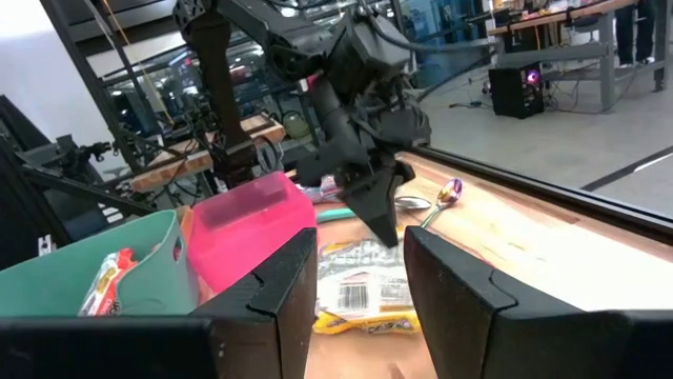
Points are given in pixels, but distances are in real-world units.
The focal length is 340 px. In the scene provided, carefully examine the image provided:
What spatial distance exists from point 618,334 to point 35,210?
81.7 centimetres

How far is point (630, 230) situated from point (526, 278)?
123 millimetres

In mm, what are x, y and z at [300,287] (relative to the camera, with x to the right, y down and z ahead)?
(-8, 22, 77)

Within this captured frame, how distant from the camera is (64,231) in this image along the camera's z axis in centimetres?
64.7

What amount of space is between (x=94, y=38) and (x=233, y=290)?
14.727ft

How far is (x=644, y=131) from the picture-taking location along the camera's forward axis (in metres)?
2.36

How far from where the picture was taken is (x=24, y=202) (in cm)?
60.8

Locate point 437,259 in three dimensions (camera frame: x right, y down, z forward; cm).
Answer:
(2.6, 1.8, 8.6)

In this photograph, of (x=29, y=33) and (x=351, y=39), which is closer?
(x=351, y=39)

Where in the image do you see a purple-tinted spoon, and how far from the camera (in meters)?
(447,195), 0.505 meters

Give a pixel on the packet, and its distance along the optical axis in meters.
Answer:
[362, 284], 0.331 meters

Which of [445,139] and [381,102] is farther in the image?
[445,139]

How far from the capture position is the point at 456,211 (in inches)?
18.92

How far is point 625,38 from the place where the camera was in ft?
9.49

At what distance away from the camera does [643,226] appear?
0.34 meters

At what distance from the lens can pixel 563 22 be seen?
2958 mm

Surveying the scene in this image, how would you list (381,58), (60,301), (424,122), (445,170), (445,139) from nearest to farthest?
(381,58), (424,122), (60,301), (445,170), (445,139)

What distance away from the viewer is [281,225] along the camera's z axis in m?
0.48

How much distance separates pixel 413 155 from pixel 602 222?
1.347 ft
